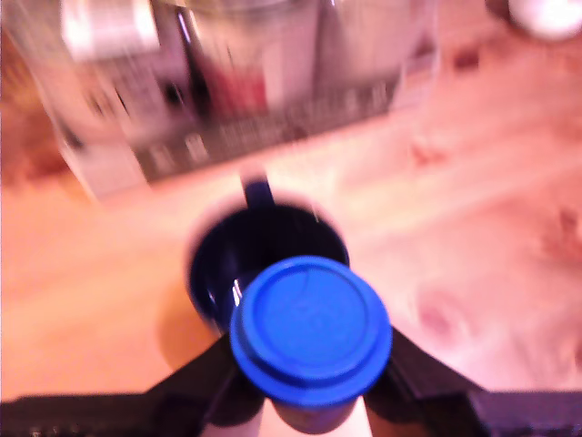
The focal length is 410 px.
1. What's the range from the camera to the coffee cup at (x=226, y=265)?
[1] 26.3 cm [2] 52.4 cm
[1] 26.3 cm
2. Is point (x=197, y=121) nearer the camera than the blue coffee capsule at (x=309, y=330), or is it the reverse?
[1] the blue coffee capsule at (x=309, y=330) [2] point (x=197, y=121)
[1] the blue coffee capsule at (x=309, y=330)
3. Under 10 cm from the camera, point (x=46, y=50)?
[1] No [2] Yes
[1] No
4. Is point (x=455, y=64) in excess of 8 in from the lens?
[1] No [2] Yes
[2] Yes
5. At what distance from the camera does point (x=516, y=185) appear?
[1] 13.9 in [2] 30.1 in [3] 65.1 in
[1] 13.9 in
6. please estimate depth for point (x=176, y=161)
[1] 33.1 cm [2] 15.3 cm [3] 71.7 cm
[1] 33.1 cm
